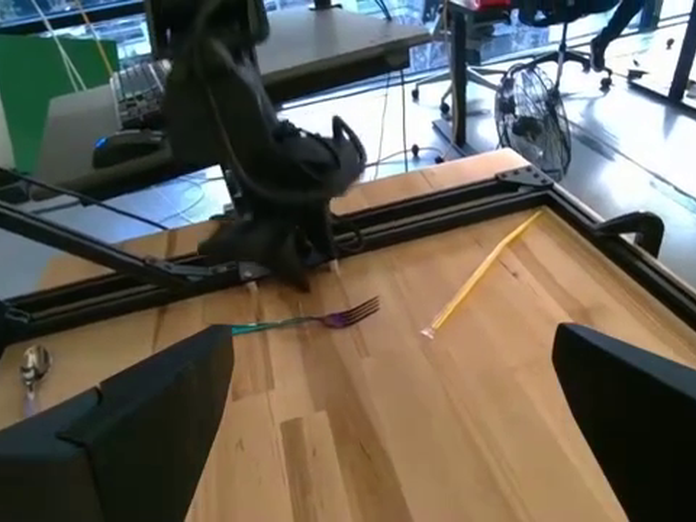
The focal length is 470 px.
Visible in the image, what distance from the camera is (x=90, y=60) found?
2.979 metres

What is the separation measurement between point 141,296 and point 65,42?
10.097ft

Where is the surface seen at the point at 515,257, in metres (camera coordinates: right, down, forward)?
(0.205, -0.004, 0.572)

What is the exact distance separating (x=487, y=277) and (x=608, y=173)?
2.205 metres

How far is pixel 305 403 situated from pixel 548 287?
0.294 m

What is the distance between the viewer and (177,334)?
0.551 m

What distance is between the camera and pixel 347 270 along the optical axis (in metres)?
0.598

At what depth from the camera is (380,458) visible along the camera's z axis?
39.1cm

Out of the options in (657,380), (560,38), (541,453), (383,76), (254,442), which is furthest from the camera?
(560,38)

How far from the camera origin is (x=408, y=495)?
364mm

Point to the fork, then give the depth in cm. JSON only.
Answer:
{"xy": [305, 319], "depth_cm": 53.7}

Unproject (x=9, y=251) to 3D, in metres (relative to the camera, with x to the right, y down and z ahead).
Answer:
(-1.842, -0.051, 2.578)

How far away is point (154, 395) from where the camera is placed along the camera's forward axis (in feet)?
0.239

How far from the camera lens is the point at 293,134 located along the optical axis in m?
0.388

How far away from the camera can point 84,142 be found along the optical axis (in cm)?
93.6

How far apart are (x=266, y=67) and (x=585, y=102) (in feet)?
9.428

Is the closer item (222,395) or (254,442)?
(222,395)

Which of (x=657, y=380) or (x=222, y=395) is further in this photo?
(x=222, y=395)
